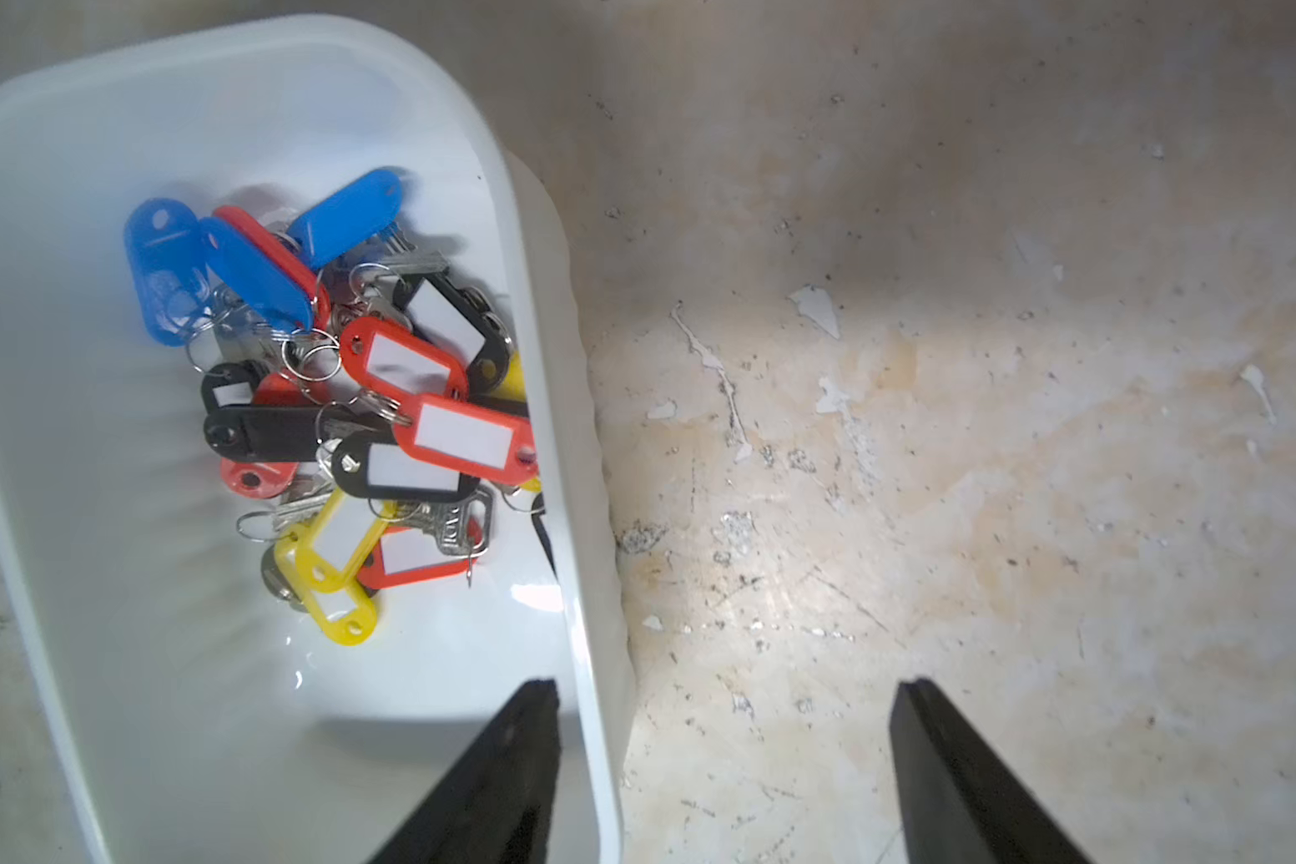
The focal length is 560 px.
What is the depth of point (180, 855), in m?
0.17
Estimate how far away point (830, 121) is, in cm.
18.2
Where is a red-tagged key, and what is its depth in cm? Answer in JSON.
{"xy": [476, 440], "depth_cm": 19.5}
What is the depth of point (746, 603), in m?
0.21
